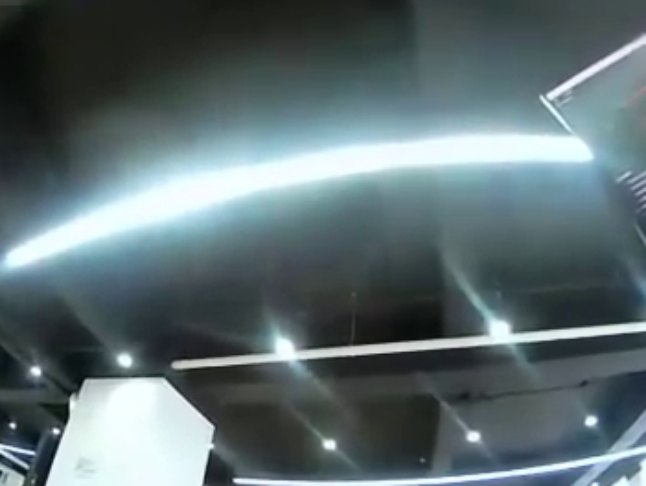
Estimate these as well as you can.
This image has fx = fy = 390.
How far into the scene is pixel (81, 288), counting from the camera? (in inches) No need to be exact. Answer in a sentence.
From the lens, pixel (81, 288) is about 111 in away.
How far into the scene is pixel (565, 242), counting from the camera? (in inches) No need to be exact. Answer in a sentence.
From the lens, pixel (565, 242) is about 92 in away.
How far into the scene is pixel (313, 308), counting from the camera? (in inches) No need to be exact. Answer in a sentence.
From the lens, pixel (313, 308) is about 114 in away.
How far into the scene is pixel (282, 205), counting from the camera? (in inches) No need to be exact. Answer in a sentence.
From the lens, pixel (282, 205) is about 94 in away.
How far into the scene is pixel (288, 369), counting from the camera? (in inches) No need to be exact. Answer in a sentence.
From the lens, pixel (288, 369) is about 129 in away.
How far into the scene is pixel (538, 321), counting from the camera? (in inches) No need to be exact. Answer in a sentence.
From the lens, pixel (538, 321) is about 111 in away.
